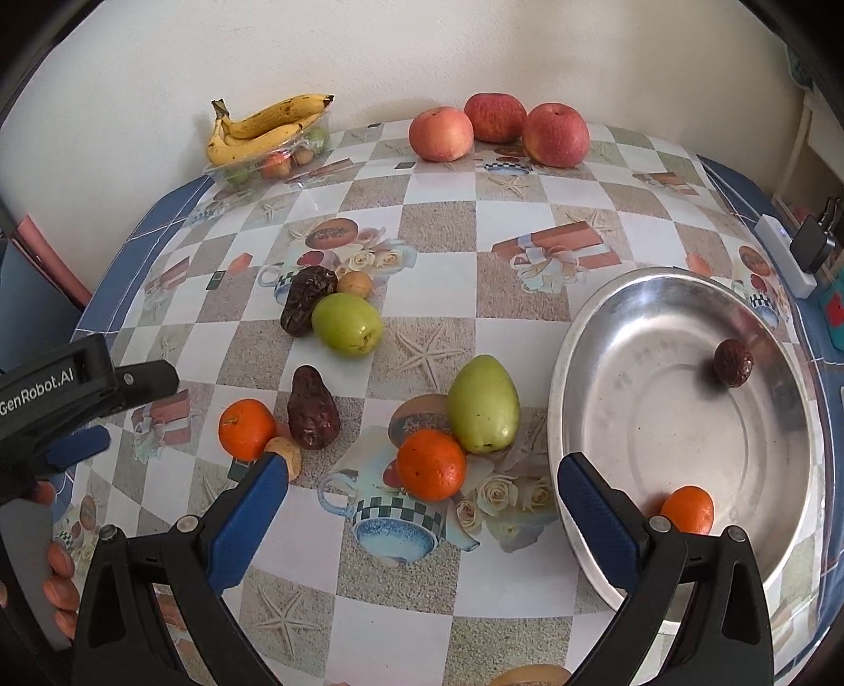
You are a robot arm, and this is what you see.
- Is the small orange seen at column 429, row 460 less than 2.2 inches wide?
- yes
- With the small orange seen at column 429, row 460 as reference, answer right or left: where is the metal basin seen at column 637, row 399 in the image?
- right
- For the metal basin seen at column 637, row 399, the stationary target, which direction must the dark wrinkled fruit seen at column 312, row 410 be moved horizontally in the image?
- right
